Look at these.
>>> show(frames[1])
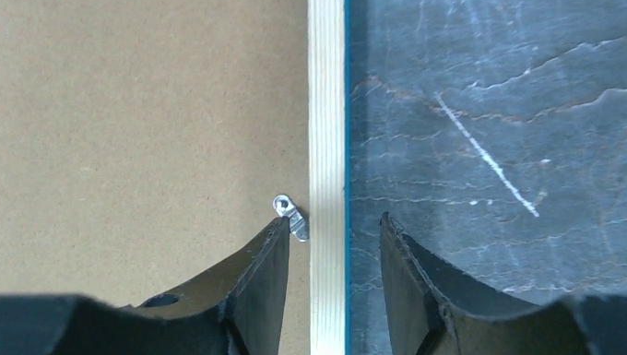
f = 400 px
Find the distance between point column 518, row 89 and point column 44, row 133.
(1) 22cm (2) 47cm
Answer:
1
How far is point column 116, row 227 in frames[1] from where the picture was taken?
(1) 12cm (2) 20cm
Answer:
2
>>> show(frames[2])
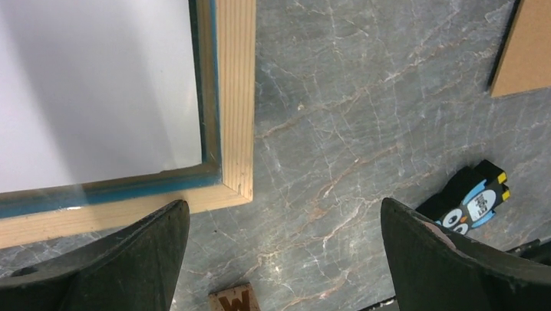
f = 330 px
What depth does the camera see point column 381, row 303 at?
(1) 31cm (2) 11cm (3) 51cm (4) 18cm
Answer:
1
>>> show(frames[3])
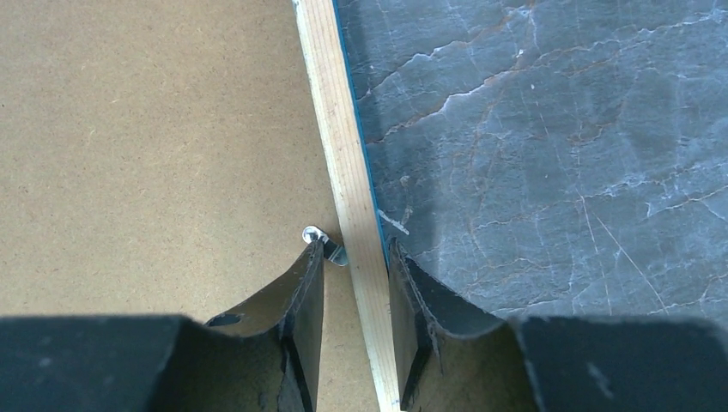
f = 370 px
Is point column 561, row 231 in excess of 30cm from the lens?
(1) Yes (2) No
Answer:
2
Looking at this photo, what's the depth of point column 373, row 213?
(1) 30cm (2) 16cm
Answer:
2
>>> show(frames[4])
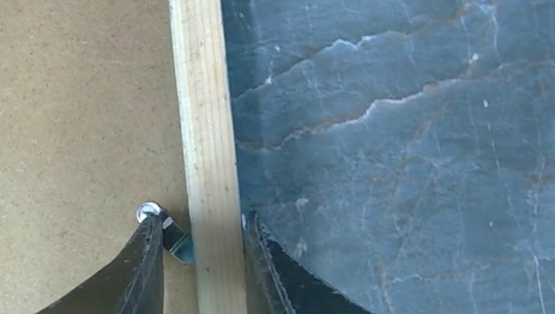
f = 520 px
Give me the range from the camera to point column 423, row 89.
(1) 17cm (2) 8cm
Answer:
1
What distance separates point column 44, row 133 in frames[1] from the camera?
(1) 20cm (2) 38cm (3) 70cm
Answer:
1
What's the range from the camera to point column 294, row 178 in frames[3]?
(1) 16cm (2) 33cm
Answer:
1
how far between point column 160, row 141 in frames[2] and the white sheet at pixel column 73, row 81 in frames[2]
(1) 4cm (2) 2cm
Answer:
1
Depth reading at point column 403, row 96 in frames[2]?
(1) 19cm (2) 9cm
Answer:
1
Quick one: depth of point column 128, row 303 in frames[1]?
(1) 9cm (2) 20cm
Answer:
2
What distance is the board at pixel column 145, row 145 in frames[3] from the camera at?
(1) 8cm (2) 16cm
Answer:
2
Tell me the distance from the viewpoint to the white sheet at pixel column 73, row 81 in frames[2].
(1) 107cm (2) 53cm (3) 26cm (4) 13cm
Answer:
4
